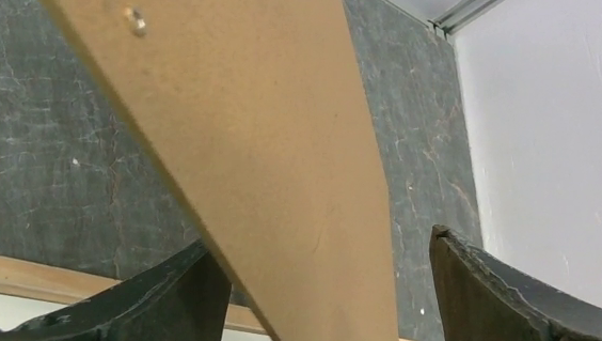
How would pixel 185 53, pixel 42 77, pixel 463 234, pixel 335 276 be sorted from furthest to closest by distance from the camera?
pixel 463 234 → pixel 42 77 → pixel 335 276 → pixel 185 53

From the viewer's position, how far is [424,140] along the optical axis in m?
0.652

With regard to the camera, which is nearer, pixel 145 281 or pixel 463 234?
pixel 145 281

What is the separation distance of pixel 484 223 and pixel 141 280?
0.656m

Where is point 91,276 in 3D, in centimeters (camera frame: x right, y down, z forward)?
(-14.5, 7.4, 32.9)

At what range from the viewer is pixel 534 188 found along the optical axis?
2.108ft

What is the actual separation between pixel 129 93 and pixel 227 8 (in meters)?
0.057

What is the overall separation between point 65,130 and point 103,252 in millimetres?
100

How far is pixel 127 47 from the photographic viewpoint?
0.071 metres

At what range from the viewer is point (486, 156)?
0.722m

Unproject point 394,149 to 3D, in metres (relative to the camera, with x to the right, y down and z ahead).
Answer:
(0.125, -0.028, 0.605)

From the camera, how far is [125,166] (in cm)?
39.0

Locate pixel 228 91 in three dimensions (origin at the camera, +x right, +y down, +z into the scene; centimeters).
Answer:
(-1.6, -1.8, 10.8)

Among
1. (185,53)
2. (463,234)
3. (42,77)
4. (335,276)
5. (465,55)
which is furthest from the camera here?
(465,55)

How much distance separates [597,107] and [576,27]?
134 millimetres

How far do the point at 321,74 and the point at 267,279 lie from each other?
137mm

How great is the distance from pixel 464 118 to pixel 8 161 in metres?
0.626

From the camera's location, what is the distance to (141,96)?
73mm

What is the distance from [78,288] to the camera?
12.69 inches

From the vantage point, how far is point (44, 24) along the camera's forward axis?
392 mm

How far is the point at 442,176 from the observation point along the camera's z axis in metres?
0.650

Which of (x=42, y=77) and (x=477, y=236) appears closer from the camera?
(x=42, y=77)

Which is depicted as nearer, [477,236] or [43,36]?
[43,36]
